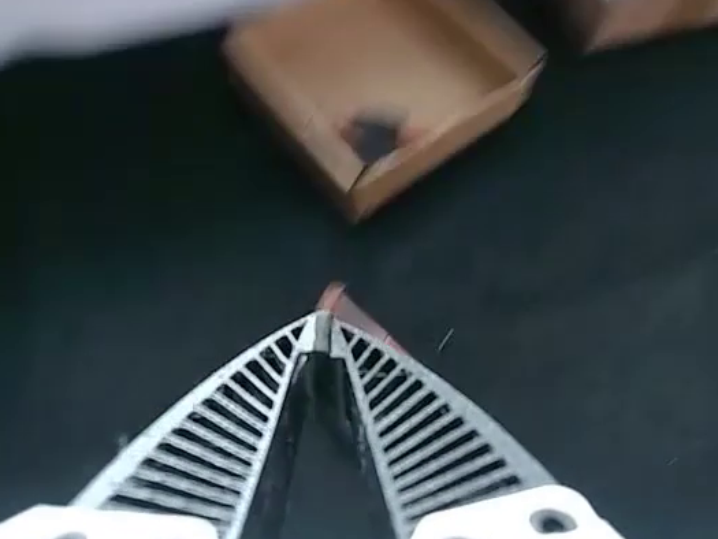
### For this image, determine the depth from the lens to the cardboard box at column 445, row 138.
15.2 in.

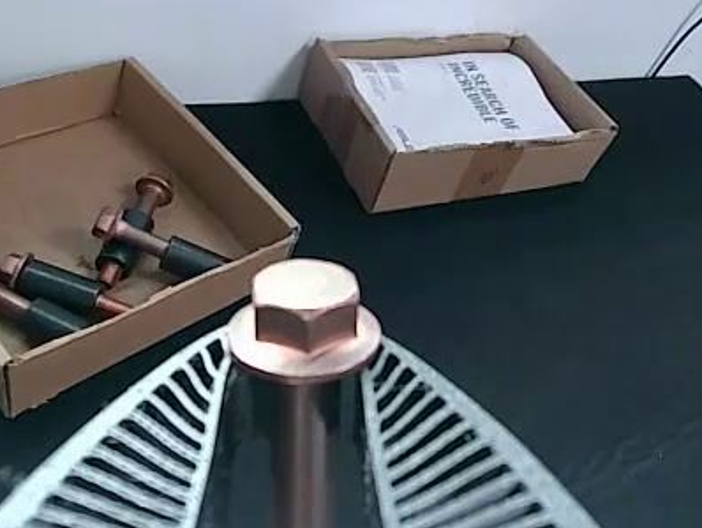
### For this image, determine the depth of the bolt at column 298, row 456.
5.0 in.

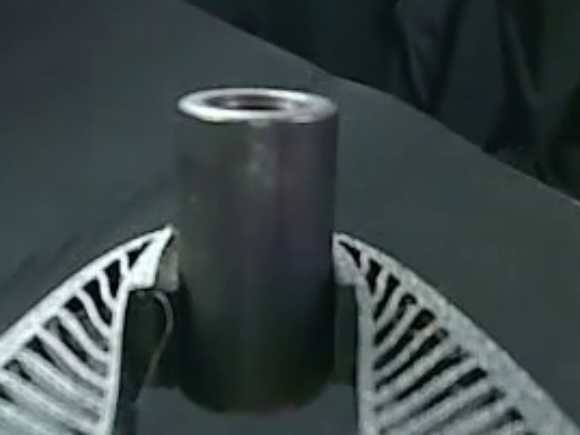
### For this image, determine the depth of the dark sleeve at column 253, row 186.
4.6 in.

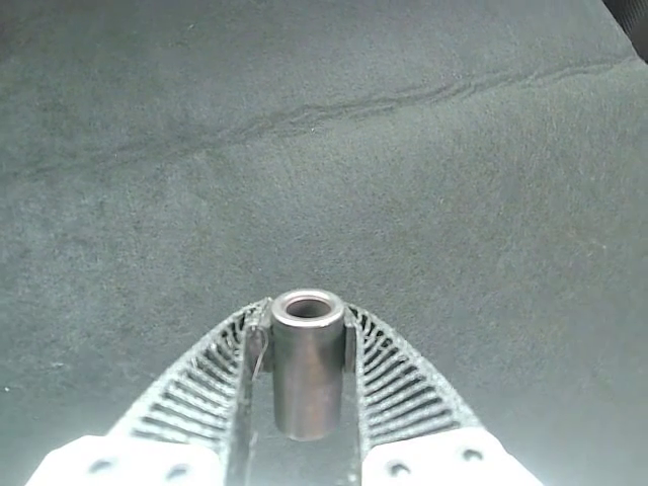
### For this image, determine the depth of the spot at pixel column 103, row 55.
10.8 in.

